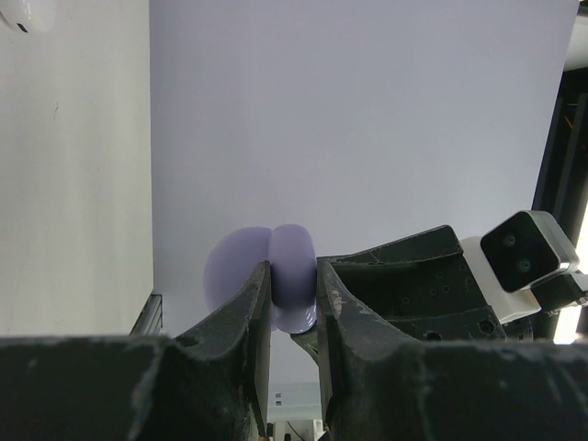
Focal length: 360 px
i need the depth for the point at x=210, y=179
Reply in plain English. The z-distance from the camera to the point at x=210, y=179 is 740 mm.
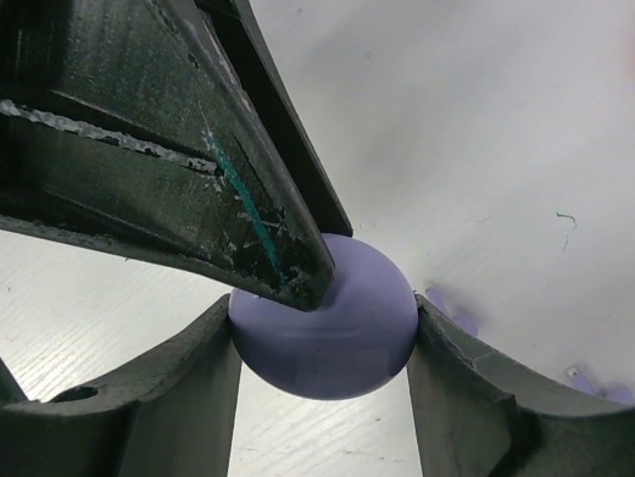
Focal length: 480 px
i need the depth for the point at x=412, y=39
Reply in plain English. The z-distance from the camera to the point at x=412, y=39 is 233 mm.
